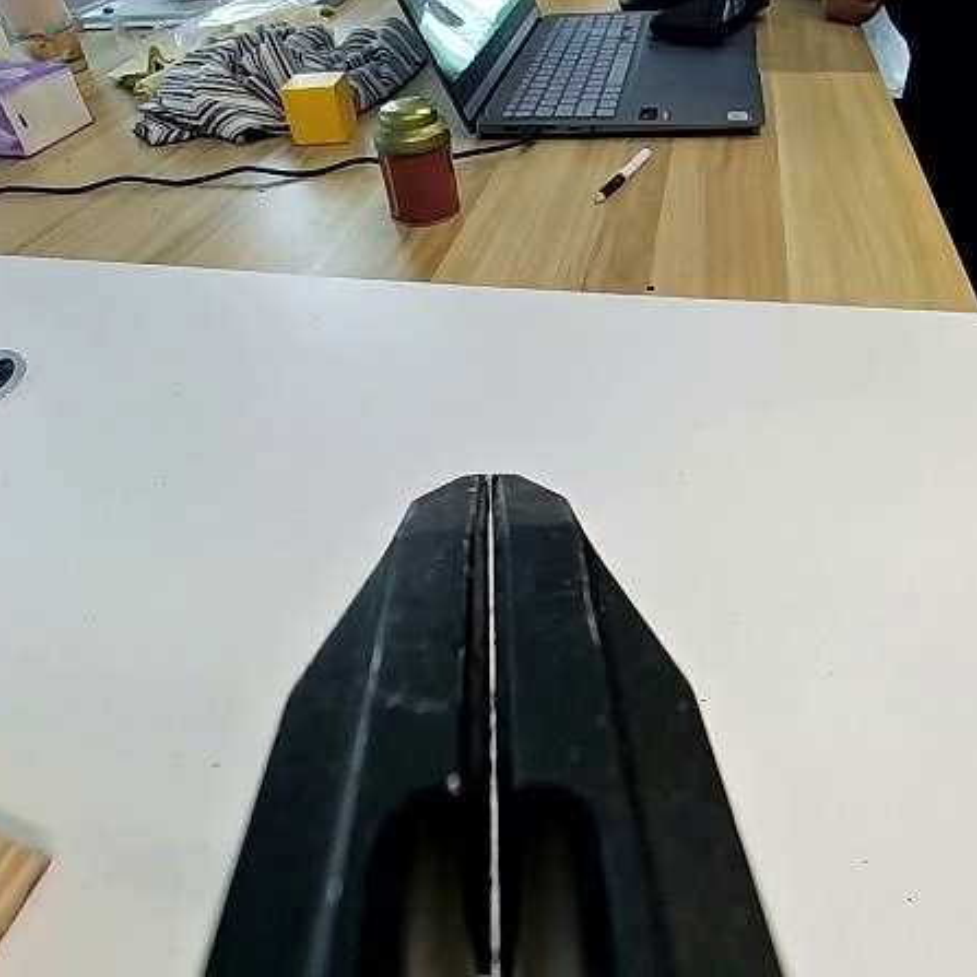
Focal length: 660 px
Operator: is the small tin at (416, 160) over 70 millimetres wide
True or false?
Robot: false
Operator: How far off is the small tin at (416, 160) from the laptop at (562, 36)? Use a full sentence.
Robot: A string stretched from the laptop at (562, 36) to the small tin at (416, 160) would measure 407 millimetres.
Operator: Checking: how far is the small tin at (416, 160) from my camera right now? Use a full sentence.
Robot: Looking through the camera, the small tin at (416, 160) is about 470 millimetres away.
